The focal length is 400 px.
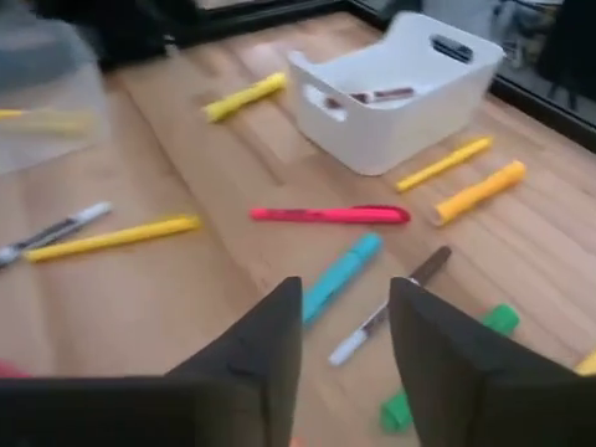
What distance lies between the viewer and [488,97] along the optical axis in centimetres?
49.0

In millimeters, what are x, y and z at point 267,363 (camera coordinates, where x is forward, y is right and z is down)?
(62, -5, 21)

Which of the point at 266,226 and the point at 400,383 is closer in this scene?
the point at 400,383

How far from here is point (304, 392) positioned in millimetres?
252

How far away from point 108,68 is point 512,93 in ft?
1.699

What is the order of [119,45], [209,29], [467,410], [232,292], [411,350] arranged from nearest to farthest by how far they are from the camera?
[467,410] < [411,350] < [232,292] < [119,45] < [209,29]

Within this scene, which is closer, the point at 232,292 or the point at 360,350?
the point at 360,350

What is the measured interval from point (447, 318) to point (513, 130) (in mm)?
439

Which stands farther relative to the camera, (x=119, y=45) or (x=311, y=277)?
(x=119, y=45)

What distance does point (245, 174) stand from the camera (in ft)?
1.296

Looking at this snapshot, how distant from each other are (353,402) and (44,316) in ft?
0.739

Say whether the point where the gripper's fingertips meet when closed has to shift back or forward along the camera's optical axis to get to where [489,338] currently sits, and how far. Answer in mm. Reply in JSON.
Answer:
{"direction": "back", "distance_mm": 38}

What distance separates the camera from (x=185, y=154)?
0.417 metres

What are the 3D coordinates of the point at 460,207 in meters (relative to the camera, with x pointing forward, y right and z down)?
(0.344, 0.141, -0.013)

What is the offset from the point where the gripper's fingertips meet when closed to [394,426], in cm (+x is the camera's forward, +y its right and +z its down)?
(11.8, 4.1, 9.7)

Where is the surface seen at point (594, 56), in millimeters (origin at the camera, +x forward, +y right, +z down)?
(1987, 1510, -850)

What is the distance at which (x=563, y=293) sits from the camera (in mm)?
299

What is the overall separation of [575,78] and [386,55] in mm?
2190

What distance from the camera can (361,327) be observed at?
27.5 cm

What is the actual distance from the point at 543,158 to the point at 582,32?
85.21 inches

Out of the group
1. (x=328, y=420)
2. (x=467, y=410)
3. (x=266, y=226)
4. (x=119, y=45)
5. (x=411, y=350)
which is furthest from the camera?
(x=119, y=45)

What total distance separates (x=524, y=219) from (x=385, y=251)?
0.443 ft

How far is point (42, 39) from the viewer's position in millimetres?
464

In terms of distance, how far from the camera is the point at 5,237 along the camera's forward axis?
343mm

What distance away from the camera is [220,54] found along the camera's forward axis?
22.47 inches

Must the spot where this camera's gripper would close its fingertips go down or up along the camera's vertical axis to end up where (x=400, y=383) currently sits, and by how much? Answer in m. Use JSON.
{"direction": "down", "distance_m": 0.083}

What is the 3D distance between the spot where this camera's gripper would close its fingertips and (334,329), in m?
0.181
